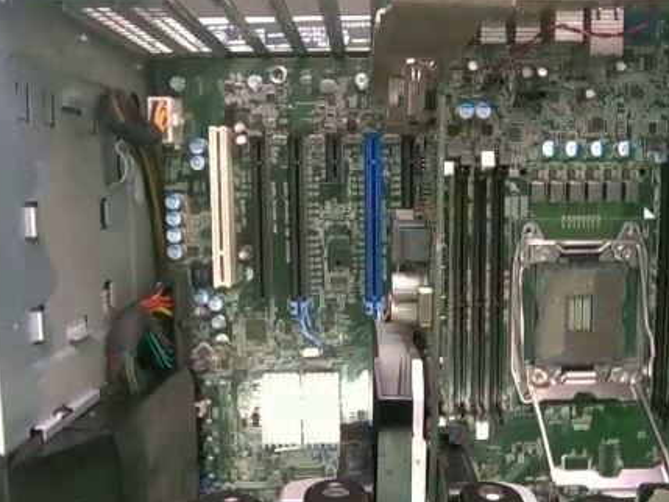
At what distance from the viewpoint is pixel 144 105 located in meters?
0.34

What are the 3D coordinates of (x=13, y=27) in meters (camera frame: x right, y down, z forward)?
(-0.111, -0.077, 0.218)

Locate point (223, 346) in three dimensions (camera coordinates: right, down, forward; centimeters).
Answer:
(-6.2, 5.4, 35.2)

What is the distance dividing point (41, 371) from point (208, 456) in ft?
0.49

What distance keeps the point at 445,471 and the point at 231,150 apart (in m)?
0.25

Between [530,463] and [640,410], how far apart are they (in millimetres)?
70

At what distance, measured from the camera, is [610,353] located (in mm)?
338

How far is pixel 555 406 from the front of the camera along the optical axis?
13.55 inches

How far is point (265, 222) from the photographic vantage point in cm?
34.3

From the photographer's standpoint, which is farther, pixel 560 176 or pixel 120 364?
pixel 560 176

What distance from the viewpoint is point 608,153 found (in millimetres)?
329

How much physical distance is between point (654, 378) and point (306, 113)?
0.25 metres

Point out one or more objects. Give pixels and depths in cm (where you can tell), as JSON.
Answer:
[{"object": "gpu", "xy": [403, 415]}, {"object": "open CPU socket", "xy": [579, 315], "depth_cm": 33.8}]

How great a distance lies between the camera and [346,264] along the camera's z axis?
1.128 feet

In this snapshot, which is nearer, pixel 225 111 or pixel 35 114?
pixel 35 114

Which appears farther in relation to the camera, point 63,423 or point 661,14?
point 661,14

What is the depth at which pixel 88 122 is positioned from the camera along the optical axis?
275 mm

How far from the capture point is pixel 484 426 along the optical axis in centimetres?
33.6
